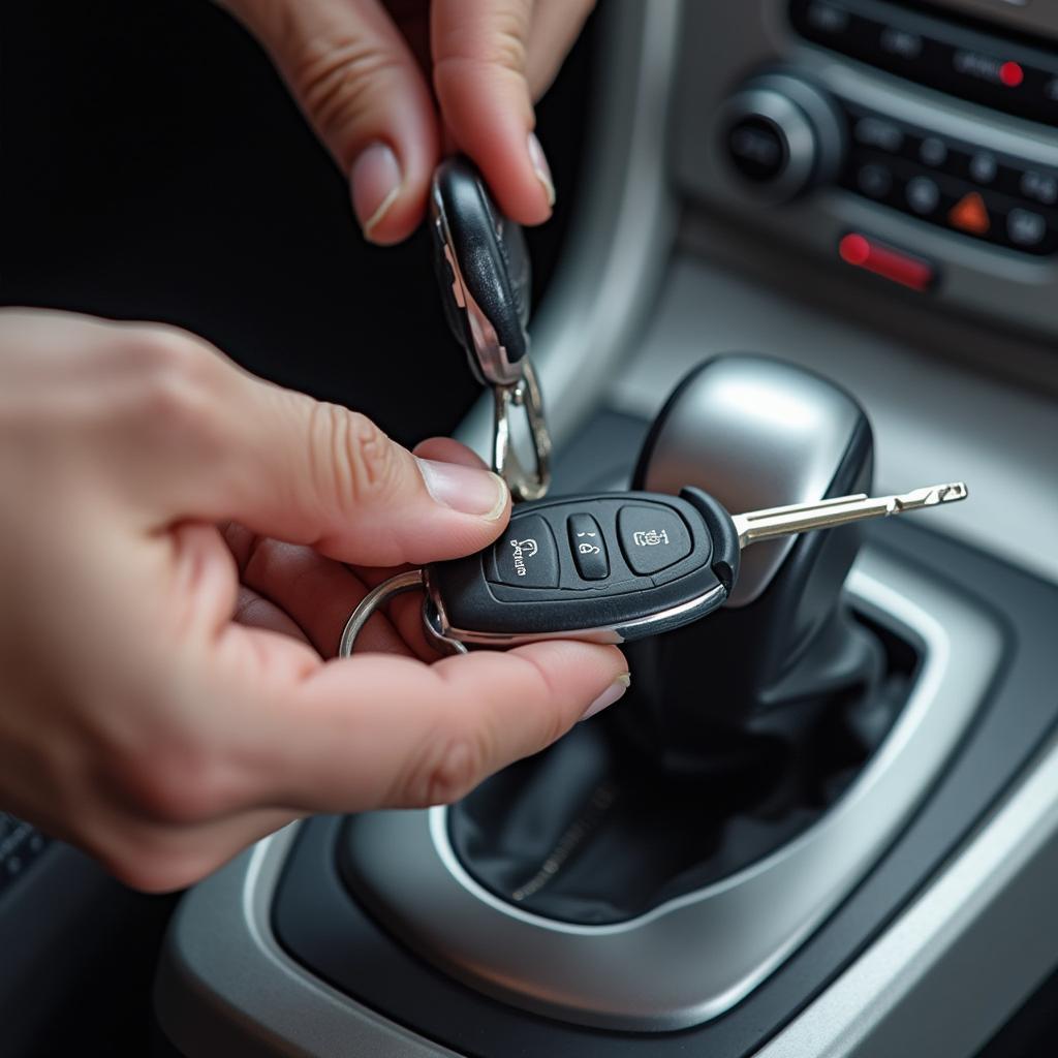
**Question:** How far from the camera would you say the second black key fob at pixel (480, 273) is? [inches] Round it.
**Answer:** 17 in.

